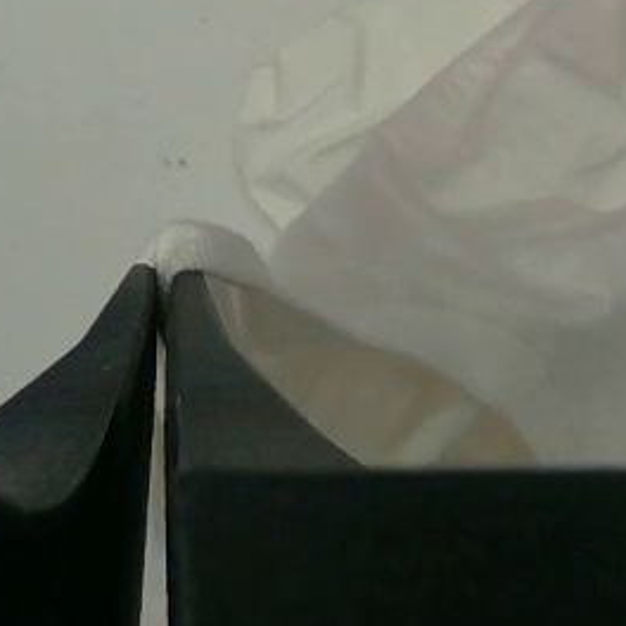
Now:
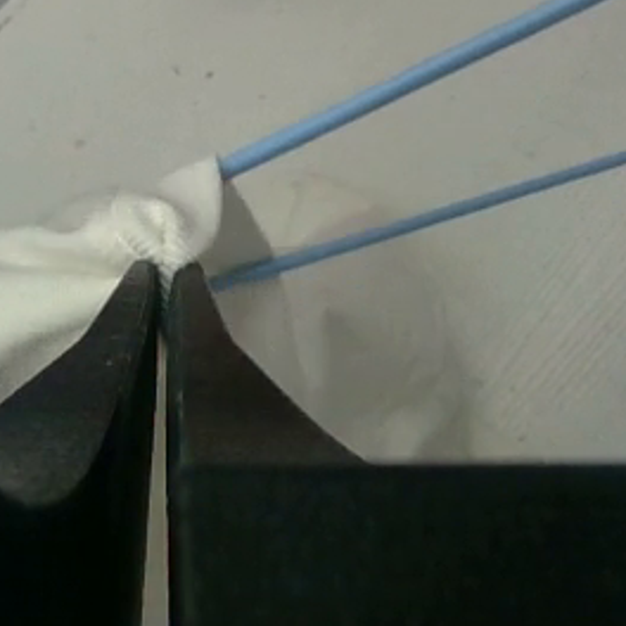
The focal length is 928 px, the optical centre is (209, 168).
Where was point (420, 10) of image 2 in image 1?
out of view
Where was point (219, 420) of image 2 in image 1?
on the gripper
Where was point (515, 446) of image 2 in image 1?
out of view
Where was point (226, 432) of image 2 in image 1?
on the gripper
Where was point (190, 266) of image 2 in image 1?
on the gripper
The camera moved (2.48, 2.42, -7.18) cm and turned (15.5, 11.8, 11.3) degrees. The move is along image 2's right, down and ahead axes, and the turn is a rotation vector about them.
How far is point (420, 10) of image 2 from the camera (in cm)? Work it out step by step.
Same point in image 1: out of view, so can't triangulate
Depth by eye ≈ 64.2 cm
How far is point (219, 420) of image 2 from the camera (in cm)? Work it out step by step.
Same point in image 1: it moves with the camera, so can't triangulate
Depth by eye ≈ 8.4 cm
